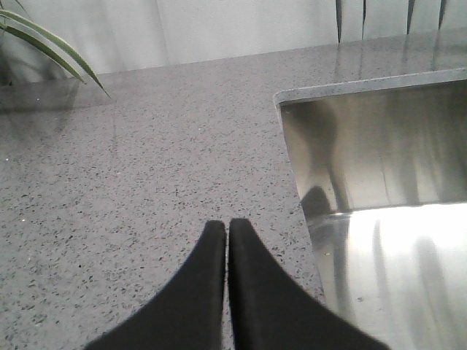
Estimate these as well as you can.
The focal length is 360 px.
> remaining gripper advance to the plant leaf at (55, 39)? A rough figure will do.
Around 34 centimetres to go.
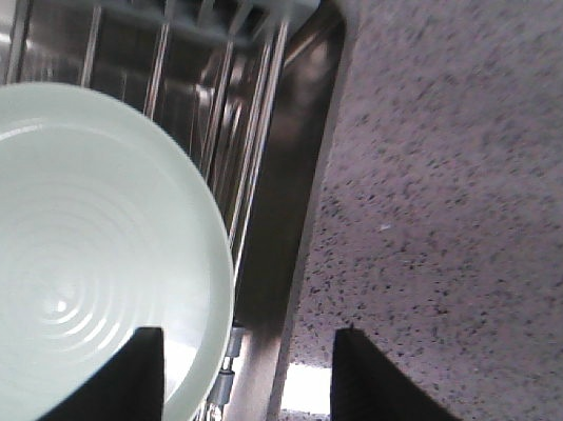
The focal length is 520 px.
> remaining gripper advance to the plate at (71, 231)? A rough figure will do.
Around 13 centimetres to go.
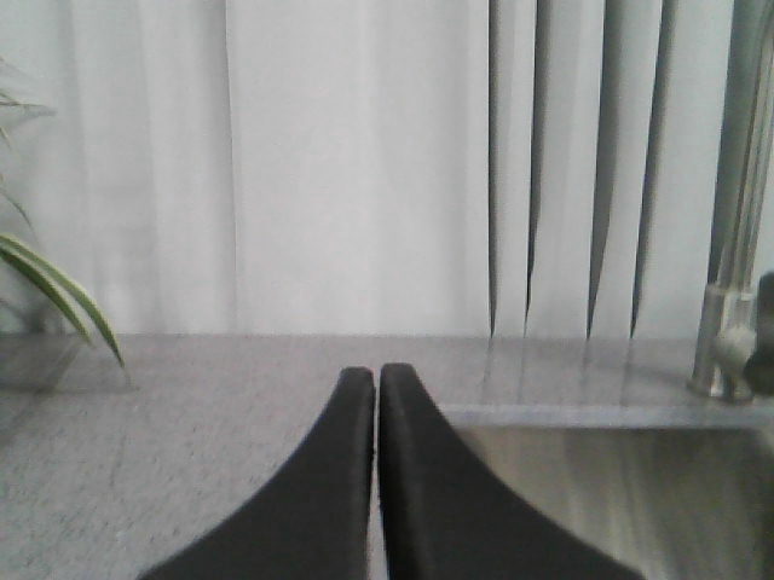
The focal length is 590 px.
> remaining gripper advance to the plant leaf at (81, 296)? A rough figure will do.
Around 32 centimetres to go.
